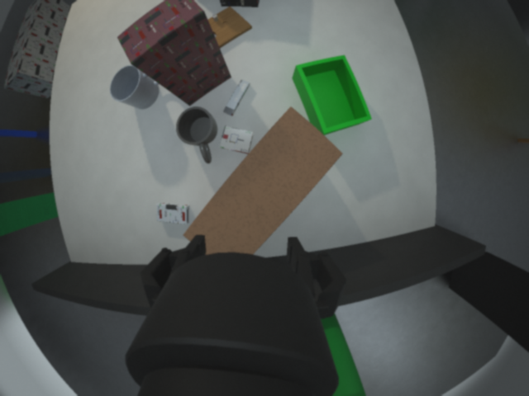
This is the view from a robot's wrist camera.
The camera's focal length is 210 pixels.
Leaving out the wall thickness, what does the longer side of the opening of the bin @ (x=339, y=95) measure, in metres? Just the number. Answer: 0.124
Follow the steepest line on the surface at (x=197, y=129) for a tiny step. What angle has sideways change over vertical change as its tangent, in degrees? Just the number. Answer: 90
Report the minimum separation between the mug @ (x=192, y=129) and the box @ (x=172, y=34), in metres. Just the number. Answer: 0.028
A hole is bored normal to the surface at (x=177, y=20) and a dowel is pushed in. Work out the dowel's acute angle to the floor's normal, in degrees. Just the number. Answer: 0
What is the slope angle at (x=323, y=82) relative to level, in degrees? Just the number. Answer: 0
